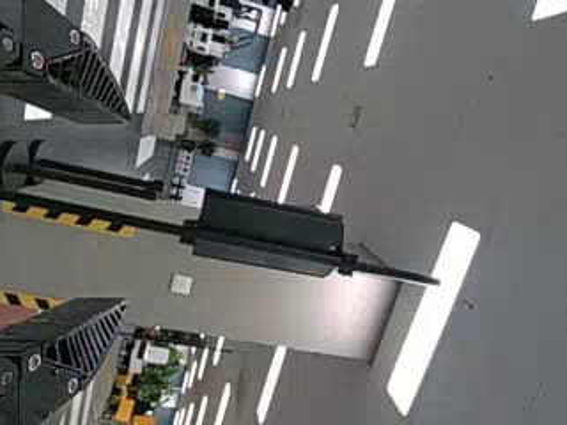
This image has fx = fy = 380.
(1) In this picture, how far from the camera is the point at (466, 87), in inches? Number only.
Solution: 98.0
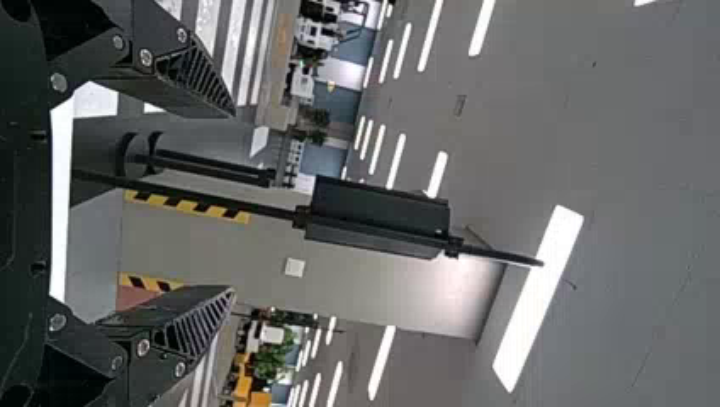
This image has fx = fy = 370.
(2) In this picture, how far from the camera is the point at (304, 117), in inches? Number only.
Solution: 342.7
